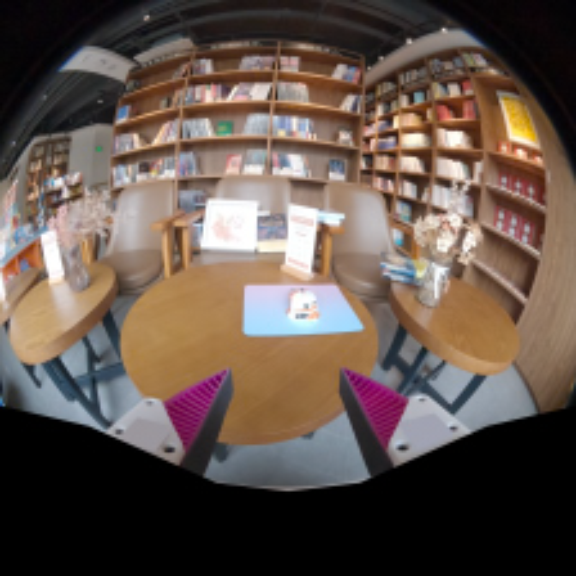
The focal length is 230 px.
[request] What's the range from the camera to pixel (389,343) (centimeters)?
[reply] Pixel (389,343) sits about 124.4 centimeters away.
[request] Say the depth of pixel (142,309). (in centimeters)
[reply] About 46.2 centimeters.
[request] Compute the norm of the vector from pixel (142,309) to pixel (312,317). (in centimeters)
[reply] They're about 40.8 centimeters apart.
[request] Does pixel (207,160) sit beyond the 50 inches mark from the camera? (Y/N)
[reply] Y
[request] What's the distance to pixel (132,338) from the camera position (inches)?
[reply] Approximately 14.8 inches.
